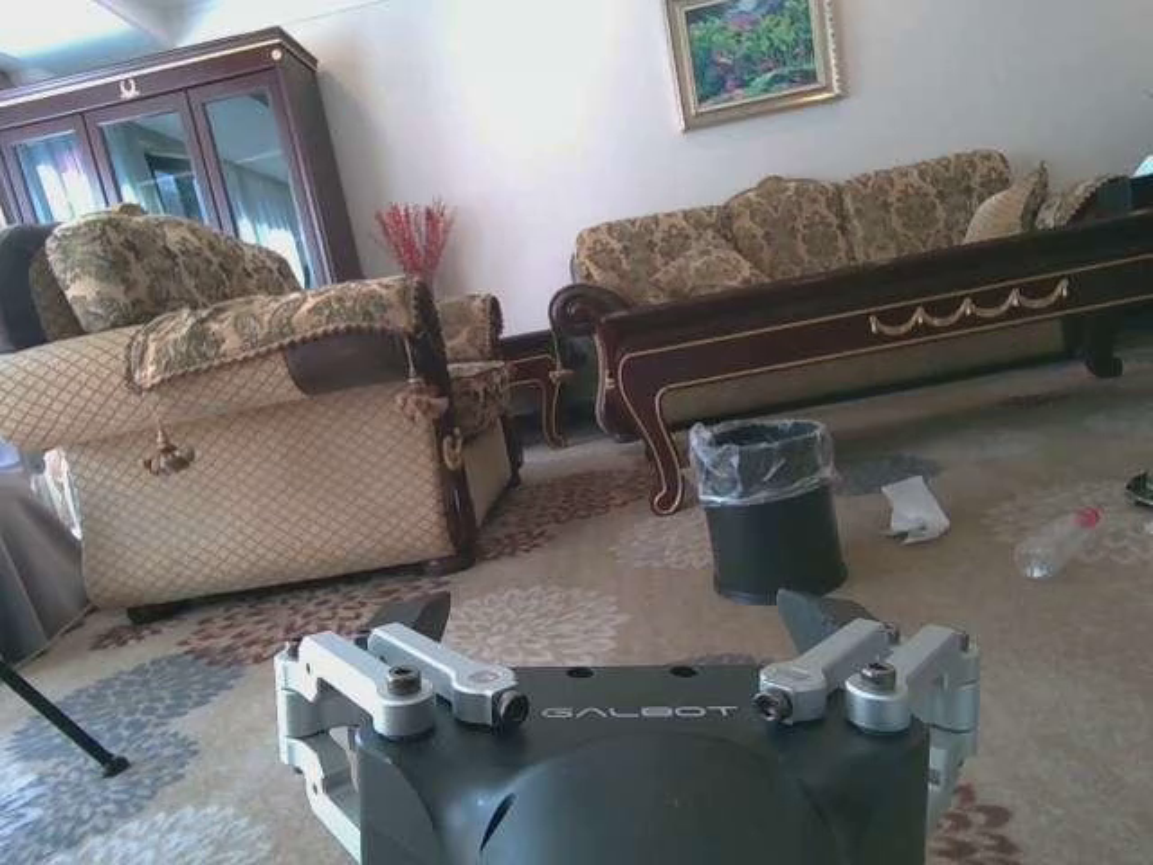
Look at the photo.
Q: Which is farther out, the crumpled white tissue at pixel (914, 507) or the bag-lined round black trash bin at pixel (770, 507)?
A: The crumpled white tissue
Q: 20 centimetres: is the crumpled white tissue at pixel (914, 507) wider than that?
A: No
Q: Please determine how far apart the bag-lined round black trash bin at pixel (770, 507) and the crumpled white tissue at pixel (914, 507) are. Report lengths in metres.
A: 0.370 metres
